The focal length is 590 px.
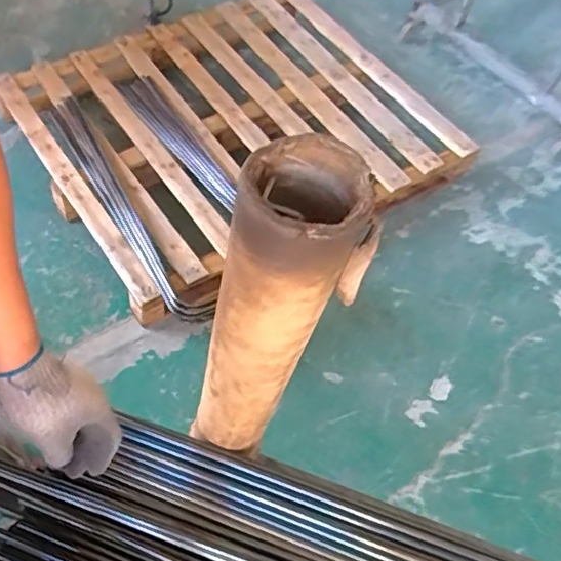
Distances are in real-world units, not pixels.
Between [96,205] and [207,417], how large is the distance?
105.7 centimetres

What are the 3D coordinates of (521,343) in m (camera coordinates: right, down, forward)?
(0.628, 0.174, 1.651)

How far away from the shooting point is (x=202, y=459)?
0.685 meters

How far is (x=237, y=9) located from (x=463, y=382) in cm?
139.7

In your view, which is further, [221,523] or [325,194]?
[221,523]

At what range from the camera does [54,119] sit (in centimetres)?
172.0

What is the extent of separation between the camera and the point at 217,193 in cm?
164.4

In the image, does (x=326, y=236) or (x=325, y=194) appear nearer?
(x=326, y=236)

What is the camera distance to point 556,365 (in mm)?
1635

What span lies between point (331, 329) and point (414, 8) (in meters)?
1.246

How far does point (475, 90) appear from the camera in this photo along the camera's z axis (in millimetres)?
2246

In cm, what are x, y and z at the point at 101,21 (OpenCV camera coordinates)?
(-66.0, -93.7, 217.2)

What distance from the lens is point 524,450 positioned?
1.490 metres

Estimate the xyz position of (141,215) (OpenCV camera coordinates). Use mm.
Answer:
(-377, -171, 1561)

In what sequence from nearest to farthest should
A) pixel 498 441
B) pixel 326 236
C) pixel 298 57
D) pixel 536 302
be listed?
pixel 326 236 → pixel 498 441 → pixel 536 302 → pixel 298 57

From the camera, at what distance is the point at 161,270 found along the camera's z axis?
1.453 metres

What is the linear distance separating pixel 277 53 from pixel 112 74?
1.718ft

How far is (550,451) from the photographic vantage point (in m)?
1.503

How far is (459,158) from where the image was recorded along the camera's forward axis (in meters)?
1.826

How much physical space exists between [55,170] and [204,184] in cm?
41.6

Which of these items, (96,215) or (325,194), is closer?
(325,194)

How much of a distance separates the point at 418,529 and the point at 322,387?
0.799 meters

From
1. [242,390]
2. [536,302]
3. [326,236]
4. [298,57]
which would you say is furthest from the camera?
[298,57]
